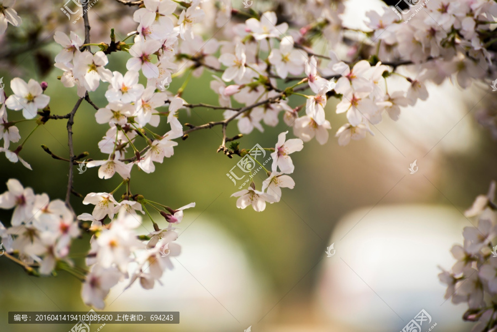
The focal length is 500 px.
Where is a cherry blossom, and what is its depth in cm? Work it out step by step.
Location: (111, 168)
Edges: (86, 165), (130, 170)
Apparent span = √((130 - 86)² + (170 - 165)²) = 44 px
True span ≈ 3.2 cm
Depth = focal length · true span / apparent span = 500 · 3.2 / 44 = 36.4 cm
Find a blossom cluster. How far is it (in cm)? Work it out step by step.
Location: (273, 176)
Edges: (244, 208), (299, 138)
Apparent span = √((299 - 244)² + (208 - 138)²) = 89 px
True span ≈ 6.8 cm
Depth = focal length · true span / apparent span = 500 · 6.8 / 89 = 38.2 cm
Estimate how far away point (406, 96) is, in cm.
44.2
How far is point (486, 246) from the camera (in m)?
0.39
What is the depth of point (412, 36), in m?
0.44
